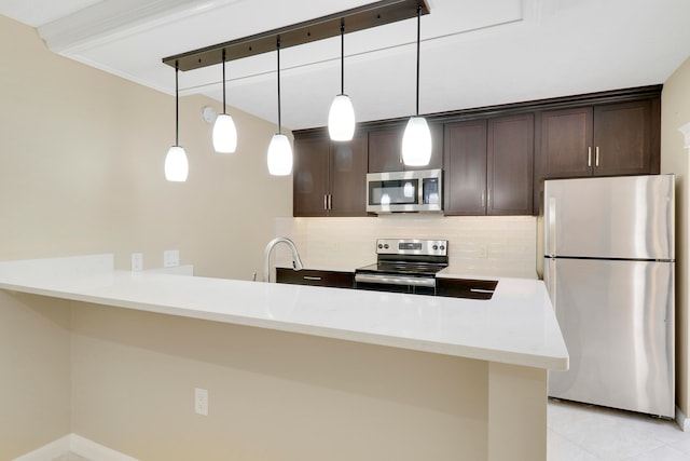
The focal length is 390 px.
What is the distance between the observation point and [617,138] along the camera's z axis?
3.06 metres

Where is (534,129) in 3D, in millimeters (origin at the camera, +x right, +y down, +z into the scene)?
(1628, -872, 3344)

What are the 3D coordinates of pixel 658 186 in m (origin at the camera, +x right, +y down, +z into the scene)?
(2.12, -0.30, 2.63)

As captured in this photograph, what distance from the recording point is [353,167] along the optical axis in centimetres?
410

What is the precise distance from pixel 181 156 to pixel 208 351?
1003mm

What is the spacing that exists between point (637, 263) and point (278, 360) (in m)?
2.54

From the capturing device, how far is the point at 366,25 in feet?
5.97

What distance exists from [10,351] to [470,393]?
90.4 inches

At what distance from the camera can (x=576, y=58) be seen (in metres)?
2.43

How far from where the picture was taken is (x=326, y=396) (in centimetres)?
161

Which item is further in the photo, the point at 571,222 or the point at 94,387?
the point at 571,222

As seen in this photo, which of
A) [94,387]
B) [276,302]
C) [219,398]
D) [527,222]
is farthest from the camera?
[527,222]

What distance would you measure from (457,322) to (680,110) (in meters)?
2.53

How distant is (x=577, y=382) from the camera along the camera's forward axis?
286 centimetres

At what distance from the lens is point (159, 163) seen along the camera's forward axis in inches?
108

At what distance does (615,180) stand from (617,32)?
1063mm

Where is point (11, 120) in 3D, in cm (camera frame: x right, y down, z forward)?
(-171, -56, 199)

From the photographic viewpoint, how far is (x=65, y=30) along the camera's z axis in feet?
6.66

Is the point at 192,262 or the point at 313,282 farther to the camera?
the point at 313,282

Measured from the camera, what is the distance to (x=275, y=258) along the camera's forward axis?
4082 mm

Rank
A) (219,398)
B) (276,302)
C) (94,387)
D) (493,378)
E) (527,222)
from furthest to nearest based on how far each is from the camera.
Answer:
(527,222), (94,387), (219,398), (276,302), (493,378)

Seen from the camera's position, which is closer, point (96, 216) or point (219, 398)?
point (219, 398)

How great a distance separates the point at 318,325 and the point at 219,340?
34.3 inches
